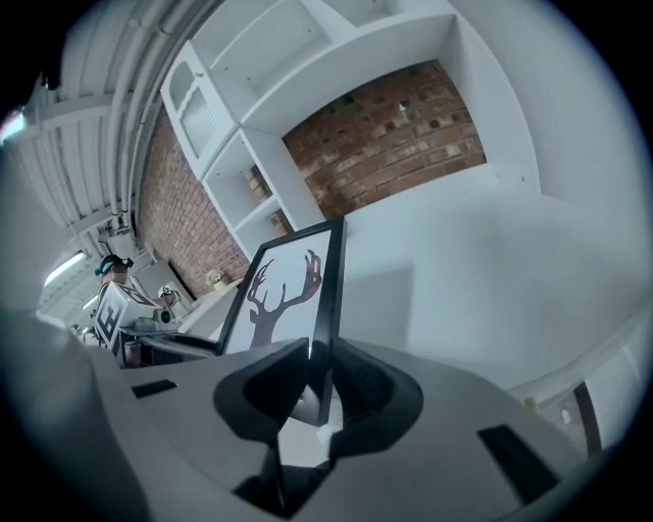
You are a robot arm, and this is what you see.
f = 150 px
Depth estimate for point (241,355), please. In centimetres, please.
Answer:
Looks like 7.3 centimetres.
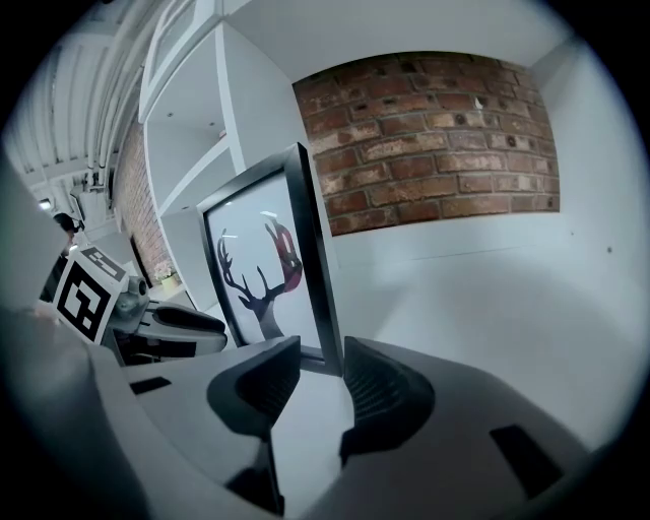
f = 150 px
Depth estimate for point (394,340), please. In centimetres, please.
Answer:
Looks like 15.1 centimetres.
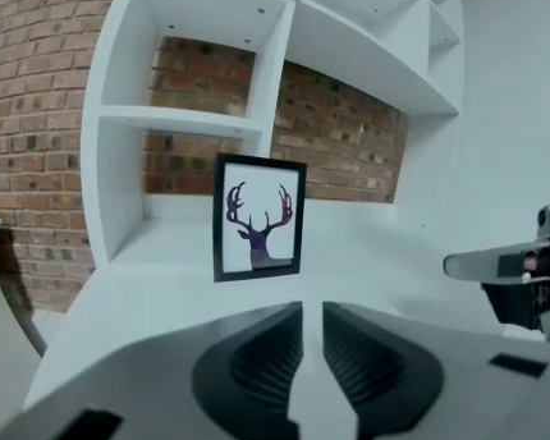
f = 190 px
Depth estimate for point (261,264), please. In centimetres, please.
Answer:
Looks like 33.3 centimetres.
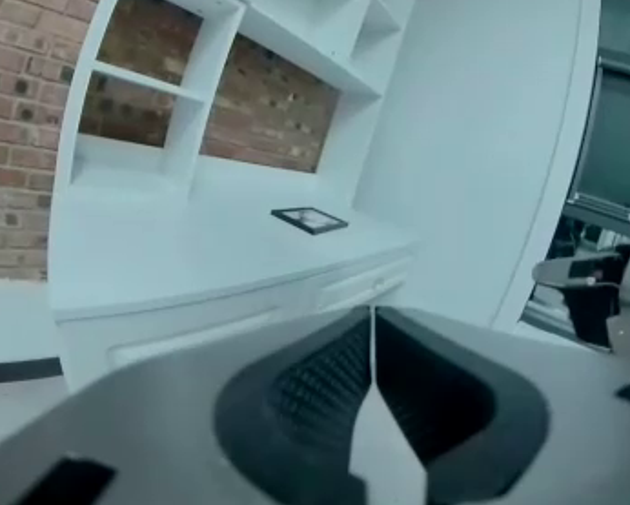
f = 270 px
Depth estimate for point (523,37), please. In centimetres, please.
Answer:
Looks like 77.0 centimetres.
